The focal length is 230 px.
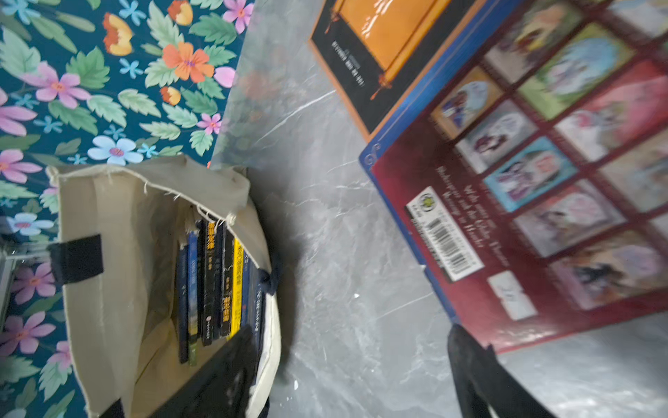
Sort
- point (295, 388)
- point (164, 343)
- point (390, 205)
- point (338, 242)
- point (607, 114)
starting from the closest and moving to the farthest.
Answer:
point (607, 114)
point (390, 205)
point (338, 242)
point (295, 388)
point (164, 343)

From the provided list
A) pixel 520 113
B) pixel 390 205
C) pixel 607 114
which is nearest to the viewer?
pixel 607 114

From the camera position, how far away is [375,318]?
20.6cm

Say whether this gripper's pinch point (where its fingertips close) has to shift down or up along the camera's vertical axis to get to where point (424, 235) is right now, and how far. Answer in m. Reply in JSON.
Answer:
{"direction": "up", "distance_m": 0.031}

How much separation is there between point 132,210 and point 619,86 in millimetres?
385

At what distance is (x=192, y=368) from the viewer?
0.379 metres

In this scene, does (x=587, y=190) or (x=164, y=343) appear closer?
(x=587, y=190)

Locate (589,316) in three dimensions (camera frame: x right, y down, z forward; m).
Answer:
(0.106, 0.046, 0.102)

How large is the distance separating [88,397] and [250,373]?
0.263m

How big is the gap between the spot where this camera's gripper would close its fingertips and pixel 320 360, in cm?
20.6

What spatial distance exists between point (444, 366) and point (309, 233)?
17.7 centimetres

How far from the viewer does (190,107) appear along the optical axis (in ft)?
1.691

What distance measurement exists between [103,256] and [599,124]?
1.219 ft

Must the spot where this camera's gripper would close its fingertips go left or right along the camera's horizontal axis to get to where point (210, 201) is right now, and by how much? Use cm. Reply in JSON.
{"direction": "left", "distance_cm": 13.7}

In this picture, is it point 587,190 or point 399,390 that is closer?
point 587,190

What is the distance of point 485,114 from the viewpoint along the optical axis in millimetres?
129

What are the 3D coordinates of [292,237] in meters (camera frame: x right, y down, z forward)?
(-0.069, 0.041, 0.308)

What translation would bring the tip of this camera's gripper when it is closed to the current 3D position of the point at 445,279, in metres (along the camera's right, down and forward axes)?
(0.062, -0.007, 0.051)

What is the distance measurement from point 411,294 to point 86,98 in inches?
25.15

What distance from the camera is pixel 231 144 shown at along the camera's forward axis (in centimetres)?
48.7

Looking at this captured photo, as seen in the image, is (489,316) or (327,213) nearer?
(489,316)

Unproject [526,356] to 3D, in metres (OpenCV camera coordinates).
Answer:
(0.098, 0.078, 0.127)

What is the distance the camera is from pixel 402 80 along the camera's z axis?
174 mm

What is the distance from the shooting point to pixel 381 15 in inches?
7.38

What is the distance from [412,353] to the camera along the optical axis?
0.589ft

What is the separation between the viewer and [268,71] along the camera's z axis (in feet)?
1.191

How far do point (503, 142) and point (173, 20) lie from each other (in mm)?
534
